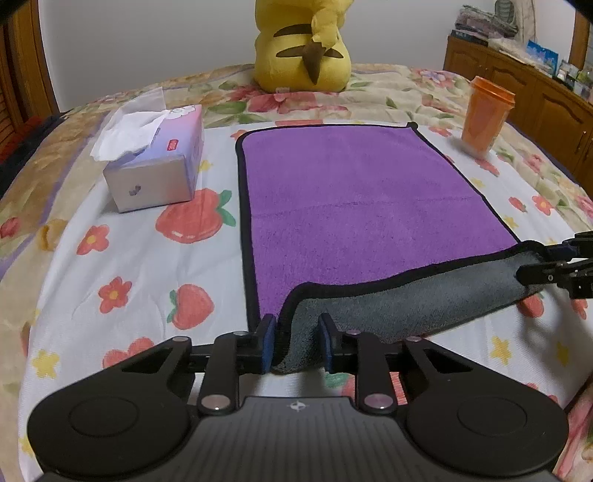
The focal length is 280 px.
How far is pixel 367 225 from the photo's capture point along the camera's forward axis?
0.813ft

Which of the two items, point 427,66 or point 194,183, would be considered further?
point 427,66

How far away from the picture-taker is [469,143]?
1.248 ft

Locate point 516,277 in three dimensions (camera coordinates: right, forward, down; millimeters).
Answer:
(198, 193, 19)

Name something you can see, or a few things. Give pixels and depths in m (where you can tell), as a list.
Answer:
- floral sheet (122, 259): 0.213 m
- wooden cabinet (526, 88)
- purple towel (363, 200): 0.272 m

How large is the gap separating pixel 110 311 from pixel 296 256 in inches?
6.29

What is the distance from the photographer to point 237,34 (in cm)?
111.6

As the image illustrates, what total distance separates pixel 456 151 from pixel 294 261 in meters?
0.371

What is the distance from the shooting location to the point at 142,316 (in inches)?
7.07

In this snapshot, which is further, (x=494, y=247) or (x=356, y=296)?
(x=494, y=247)

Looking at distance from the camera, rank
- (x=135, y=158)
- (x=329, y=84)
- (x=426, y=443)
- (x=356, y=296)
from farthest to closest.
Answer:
(x=329, y=84)
(x=135, y=158)
(x=356, y=296)
(x=426, y=443)

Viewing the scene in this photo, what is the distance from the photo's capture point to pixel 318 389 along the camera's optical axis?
15.6 cm

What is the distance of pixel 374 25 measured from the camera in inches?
46.73

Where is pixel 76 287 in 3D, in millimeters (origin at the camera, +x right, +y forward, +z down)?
(-201, 187, 28)

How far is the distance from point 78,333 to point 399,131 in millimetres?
499

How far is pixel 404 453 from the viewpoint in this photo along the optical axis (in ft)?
0.135

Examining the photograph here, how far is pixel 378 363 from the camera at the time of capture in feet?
0.258

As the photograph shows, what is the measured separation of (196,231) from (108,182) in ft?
0.378
